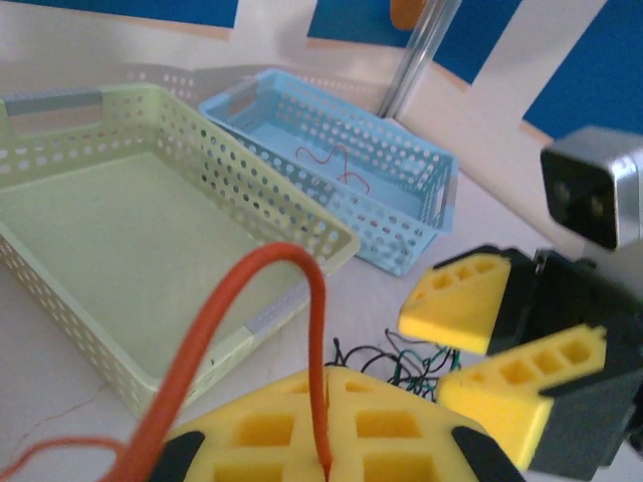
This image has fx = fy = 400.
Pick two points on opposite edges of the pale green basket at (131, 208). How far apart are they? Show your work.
Real size ≈ 21.5 cm
Edge pixels: (36, 299), (226, 134)
Size in the image = √((226 - 36)² + (299 - 134)²) = 252 px
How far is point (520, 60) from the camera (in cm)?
64.0
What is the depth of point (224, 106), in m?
0.446
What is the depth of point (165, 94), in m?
0.411
